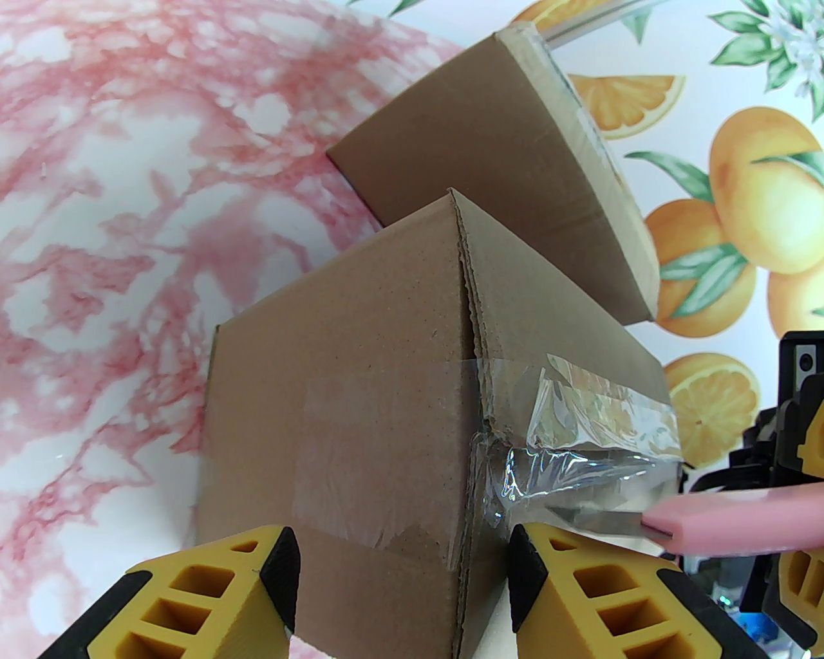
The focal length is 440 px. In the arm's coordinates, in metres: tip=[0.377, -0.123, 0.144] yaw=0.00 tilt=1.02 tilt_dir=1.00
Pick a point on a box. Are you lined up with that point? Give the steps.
Box: at (361, 418)
Where the gripper would land, going straight down: (226, 500)
Gap right in the image ≈ 0.007 m
Gap up in the image ≈ 0.029 m
Image right, in the arm's axes = (cos(yaw), sin(yaw)) = (cos(0.00), sin(0.00)) = (1.000, 0.000)
Image up, in the arm's axes = (-sin(yaw), cos(yaw)) = (0.000, 1.000)
Move = gap right × image right + gap up × image up = 0.007 × (1.000, 0.000) + 0.029 × (0.000, 1.000) = (0.007, 0.029) m
Target = tip + move = (0.377, -0.123) + (0.007, 0.029) = (0.384, -0.094) m
Length of the move = √(0.007² + 0.029²) = 0.030 m
Lined up (within 0.02 m)? 0.030 ≥ 0.02, so no
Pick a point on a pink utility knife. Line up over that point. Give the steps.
Pink utility knife: at (726, 520)
Where the gripper would land, going straight down: (226, 500)
Gap right in the image ≈ 0.019 m
Gap up in the image ≈ -0.002 m
Image right, in the arm's axes = (cos(yaw), sin(yaw)) = (cos(0.00), sin(0.00)) = (1.000, 0.000)
Image up, in the arm's axes = (-sin(yaw), cos(yaw)) = (0.000, 1.000)
Move = gap right × image right + gap up × image up = 0.019 × (1.000, 0.000) + (-0.002) × (0.000, 1.000) = (0.019, -0.002) m
Target = tip + move = (0.377, -0.123) + (0.019, -0.002) = (0.396, -0.125) m
Length of the move = √(0.019² + (-0.002)²) = 0.019 m
Lined up already (within 0.02 m)? 0.019 < 0.02, so yes
